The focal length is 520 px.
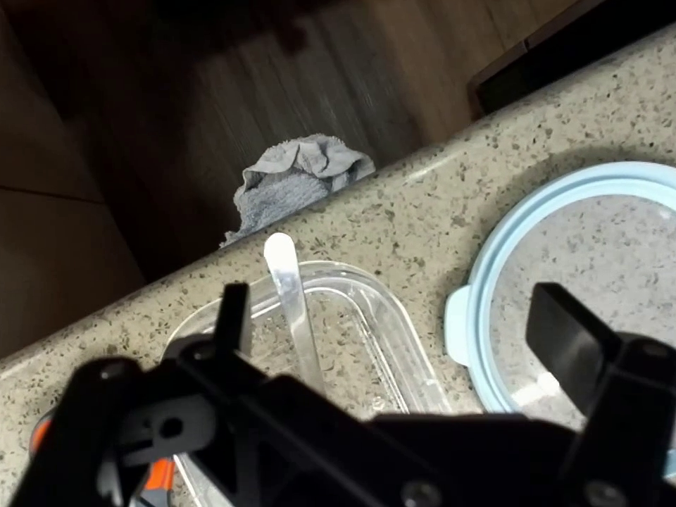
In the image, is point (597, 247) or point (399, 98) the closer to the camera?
point (597, 247)

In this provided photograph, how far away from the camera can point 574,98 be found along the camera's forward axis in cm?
31.9

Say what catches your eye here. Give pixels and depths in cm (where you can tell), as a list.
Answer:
- round light blue lid (603, 275): 32.4 cm
- clear plastic container (364, 294)

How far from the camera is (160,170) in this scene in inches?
42.82

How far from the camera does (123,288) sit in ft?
2.791

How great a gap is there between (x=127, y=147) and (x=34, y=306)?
63.3 cm

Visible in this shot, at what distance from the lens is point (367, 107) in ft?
3.795

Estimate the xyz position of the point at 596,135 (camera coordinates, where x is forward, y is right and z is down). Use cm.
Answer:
(32.1, 15.3, -7.0)

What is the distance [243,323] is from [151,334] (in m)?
0.180

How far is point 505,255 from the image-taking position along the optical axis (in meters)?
0.310

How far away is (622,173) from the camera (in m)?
0.313

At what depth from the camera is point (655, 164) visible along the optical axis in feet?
1.016

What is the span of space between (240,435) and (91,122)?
1131 millimetres

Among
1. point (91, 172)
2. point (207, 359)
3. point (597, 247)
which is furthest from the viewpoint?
point (91, 172)

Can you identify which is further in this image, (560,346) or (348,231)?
(348,231)

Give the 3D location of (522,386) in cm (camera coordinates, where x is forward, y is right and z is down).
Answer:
(32.0, 11.0, 8.0)

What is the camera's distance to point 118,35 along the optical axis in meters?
1.060

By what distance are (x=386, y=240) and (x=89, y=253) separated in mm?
618
